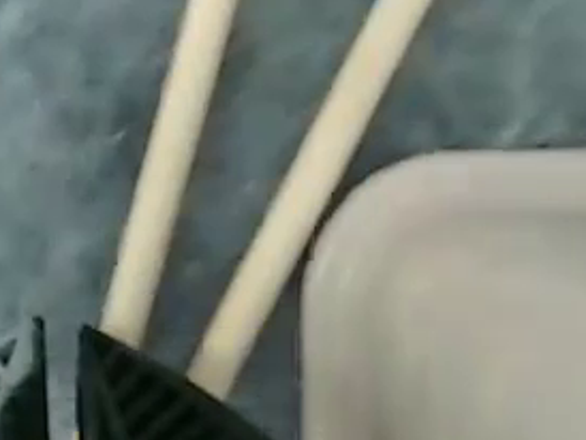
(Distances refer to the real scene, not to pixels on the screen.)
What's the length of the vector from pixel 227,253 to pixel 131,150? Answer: 19 mm
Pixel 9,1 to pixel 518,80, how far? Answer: 69 mm
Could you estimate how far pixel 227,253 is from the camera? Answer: 133 mm
